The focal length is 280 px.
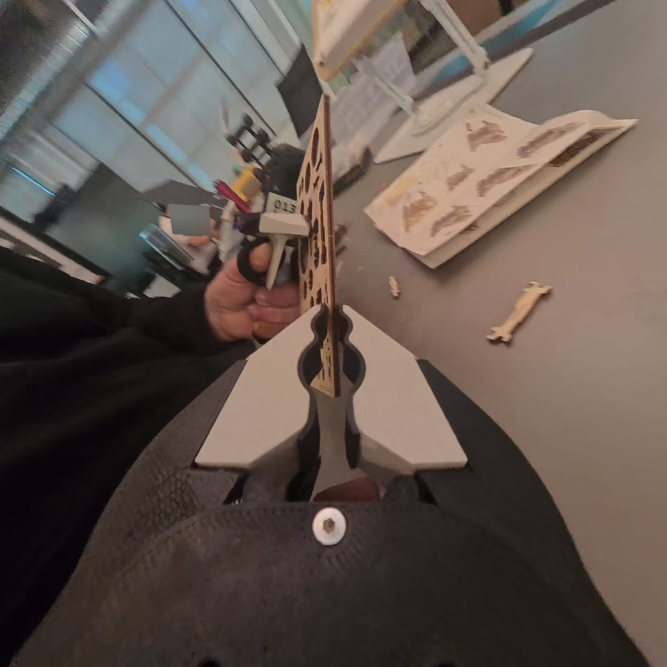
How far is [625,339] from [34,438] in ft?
1.129

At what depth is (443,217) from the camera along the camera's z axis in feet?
0.857

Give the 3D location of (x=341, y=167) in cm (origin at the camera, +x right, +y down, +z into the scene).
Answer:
(1.7, -36.2, 61.1)

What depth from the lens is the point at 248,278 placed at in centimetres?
25.0

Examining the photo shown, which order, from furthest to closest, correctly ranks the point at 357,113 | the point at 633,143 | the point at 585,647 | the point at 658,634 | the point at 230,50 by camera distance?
the point at 230,50, the point at 357,113, the point at 633,143, the point at 658,634, the point at 585,647

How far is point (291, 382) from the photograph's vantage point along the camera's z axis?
0.085m

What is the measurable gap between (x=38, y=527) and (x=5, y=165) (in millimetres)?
5541

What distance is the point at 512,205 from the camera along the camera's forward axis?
21.7 centimetres

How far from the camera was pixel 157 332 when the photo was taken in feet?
1.113

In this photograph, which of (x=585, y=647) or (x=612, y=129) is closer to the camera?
(x=585, y=647)

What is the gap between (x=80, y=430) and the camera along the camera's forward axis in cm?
20.3

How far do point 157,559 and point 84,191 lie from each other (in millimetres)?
4266

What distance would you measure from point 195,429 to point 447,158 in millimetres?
360

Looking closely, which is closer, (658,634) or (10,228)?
(658,634)

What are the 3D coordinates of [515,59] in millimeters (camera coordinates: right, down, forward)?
(247, -372, 380)

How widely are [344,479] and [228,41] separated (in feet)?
19.887

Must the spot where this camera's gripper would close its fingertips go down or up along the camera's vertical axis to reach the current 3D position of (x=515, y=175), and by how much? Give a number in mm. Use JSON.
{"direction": "up", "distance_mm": 110}

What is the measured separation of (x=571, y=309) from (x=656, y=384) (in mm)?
52

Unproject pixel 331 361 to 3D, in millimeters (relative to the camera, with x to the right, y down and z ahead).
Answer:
(-1, 14, 141)

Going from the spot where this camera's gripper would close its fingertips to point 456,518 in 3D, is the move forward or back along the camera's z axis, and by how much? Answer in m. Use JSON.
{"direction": "back", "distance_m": 0.102}

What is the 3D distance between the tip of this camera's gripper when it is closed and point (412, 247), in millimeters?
150

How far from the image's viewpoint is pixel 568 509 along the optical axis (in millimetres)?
111

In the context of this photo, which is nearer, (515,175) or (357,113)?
(515,175)

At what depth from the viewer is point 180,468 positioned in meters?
0.062

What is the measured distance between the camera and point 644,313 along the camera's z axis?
131 mm

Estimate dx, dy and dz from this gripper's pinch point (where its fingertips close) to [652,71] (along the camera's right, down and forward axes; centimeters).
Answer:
(24.2, -18.5, 6.1)

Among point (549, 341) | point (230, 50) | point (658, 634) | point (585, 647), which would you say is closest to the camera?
point (585, 647)
